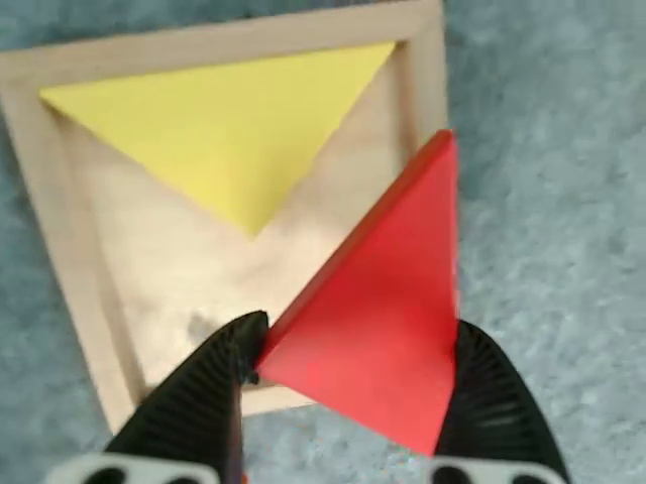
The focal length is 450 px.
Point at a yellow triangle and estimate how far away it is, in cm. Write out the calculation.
Location: (228, 127)
Endpoints: (216, 66), (238, 229)
Size in pixels = √((238 - 216)² + (229 - 66)²) = 164 px
Actual size ≈ 4.5 cm
Distance = focal length · actual size / size in pixels = 450 · 4.5 / 164 = 12.3 cm
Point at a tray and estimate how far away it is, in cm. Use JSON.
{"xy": [62, 253], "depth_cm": 13.3}
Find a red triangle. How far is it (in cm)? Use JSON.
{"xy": [379, 322], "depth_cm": 10.3}
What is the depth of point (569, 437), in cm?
18.7
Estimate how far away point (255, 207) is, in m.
0.13
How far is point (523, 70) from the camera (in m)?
0.14
